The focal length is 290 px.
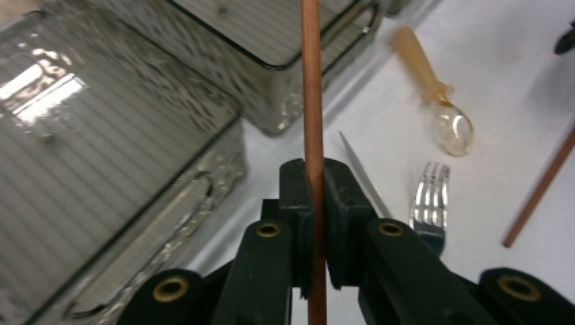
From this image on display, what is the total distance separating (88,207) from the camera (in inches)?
7.54

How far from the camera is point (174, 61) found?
161 millimetres

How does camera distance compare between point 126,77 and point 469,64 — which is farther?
point 469,64

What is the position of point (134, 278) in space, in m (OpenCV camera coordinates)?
(-0.079, 0.061, 0.153)

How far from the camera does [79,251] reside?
0.587ft

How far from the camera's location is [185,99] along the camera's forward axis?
0.192m

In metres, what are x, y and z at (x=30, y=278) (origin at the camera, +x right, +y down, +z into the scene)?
(-0.150, 0.068, 0.171)

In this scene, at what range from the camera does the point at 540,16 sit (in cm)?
30.4

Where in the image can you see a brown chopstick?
[312, 95]

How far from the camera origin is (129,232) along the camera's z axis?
4.70 inches

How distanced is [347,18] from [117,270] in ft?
0.617

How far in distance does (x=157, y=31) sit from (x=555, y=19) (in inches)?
15.25

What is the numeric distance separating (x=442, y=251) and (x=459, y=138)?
0.307ft

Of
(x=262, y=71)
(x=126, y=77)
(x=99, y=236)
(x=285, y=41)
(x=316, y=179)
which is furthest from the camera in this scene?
(x=285, y=41)

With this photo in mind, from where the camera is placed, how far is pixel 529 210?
0.687 feet

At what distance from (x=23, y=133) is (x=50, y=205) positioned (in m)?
0.066

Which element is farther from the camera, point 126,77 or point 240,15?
point 240,15

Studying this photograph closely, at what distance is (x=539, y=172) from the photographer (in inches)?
8.79
